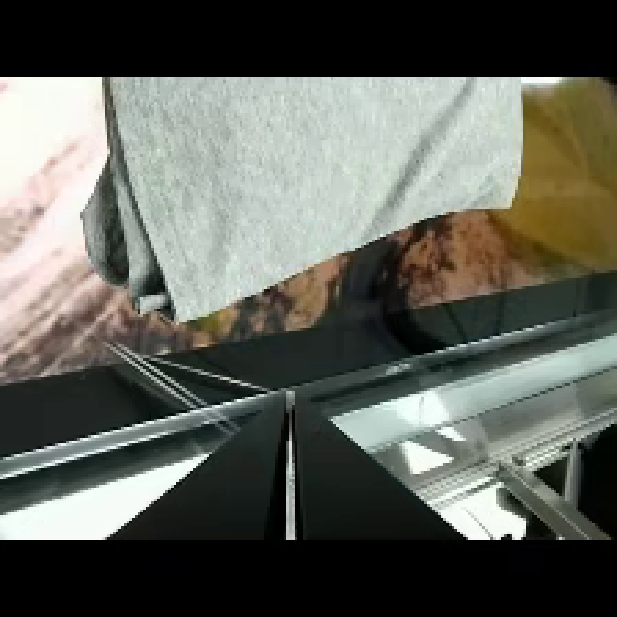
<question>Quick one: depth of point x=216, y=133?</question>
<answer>It's roughly 38.3 cm from the lens.</answer>
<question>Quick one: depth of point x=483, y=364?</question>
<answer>It's roughly 59.7 cm from the lens.</answer>
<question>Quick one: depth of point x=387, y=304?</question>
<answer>It's roughly 51.5 cm from the lens.</answer>
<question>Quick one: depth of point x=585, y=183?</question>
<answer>It's roughly 63.6 cm from the lens.</answer>
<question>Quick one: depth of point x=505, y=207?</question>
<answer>It's roughly 56.5 cm from the lens.</answer>
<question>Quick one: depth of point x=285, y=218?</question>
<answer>It's roughly 42.6 cm from the lens.</answer>
